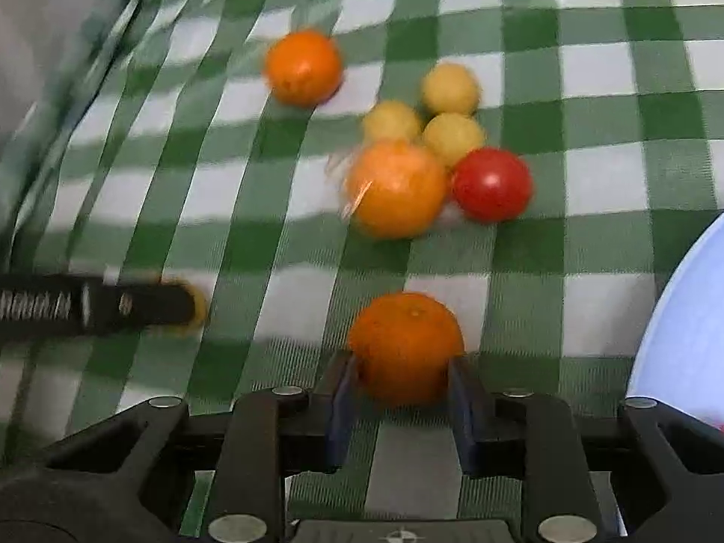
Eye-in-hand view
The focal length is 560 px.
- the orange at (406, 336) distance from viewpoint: 5.5 inches
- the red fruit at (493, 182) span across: 1.2 inches
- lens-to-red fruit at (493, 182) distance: 8.2 inches
